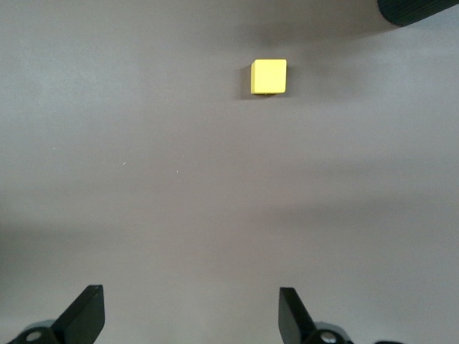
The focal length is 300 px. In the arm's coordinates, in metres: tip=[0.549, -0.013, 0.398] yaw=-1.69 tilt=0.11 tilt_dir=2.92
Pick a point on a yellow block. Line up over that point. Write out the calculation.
Yellow block: pixel (268, 71)
Where the gripper would land: (208, 170)
Gap right in the image ≈ 0.098 m
Gap up in the image ≈ 0.167 m
Image right, in the arm's axes = (cos(yaw), sin(yaw)) = (cos(-1.69), sin(-1.69)) = (-0.119, -0.993)
Image up, in the arm's axes = (-sin(yaw), cos(yaw)) = (0.993, -0.119)
Move = gap right × image right + gap up × image up = 0.098 × (-0.119, -0.993) + 0.167 × (0.993, -0.119) = (0.154, -0.117) m
Goal = tip + move = (0.549, -0.013) + (0.154, -0.117) = (0.703, -0.130) m
Distance to move = √(0.154² + (-0.117)²) = 0.193 m
Lined up to begin with (within 0.02 m)? 0.193 ≥ 0.02, so no
